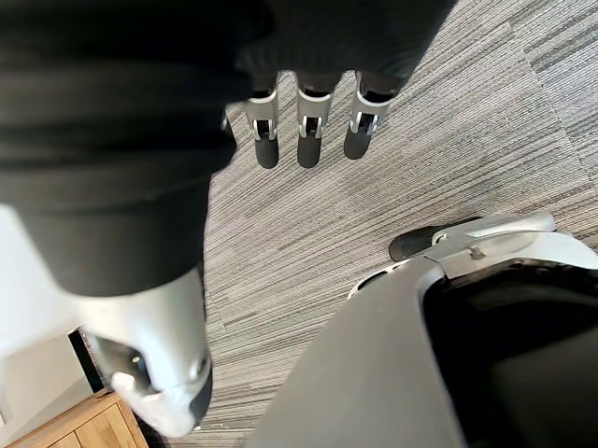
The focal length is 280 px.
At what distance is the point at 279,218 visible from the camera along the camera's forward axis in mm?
684

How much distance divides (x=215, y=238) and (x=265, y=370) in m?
0.400

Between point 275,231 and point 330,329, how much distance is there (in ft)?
1.975

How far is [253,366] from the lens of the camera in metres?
0.820

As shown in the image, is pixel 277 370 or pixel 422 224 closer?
pixel 422 224

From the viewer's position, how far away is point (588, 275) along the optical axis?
0.399 feet

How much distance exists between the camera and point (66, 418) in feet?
3.200

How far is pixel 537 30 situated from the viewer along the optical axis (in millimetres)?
437

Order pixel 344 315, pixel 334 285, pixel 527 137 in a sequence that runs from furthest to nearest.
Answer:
pixel 334 285 > pixel 527 137 > pixel 344 315

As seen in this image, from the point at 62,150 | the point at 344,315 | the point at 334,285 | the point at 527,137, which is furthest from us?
the point at 334,285

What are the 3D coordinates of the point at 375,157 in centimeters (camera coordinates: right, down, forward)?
(16.7, -15.6, 56.4)

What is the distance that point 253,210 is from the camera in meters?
0.707

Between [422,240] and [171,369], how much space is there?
1.784 feet

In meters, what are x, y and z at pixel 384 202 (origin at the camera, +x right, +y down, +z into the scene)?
(0.188, -0.067, 0.569)

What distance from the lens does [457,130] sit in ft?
1.659

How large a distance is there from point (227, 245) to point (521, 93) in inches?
26.95

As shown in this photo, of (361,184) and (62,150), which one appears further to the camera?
(361,184)

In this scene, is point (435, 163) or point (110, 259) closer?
point (110, 259)

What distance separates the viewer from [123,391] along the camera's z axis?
7.3 centimetres

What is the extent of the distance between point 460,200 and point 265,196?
41.0cm

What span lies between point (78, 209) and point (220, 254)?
2.480 ft

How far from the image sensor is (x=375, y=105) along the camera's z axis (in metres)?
0.134

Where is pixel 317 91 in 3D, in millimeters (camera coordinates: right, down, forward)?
(12, -66, 131)
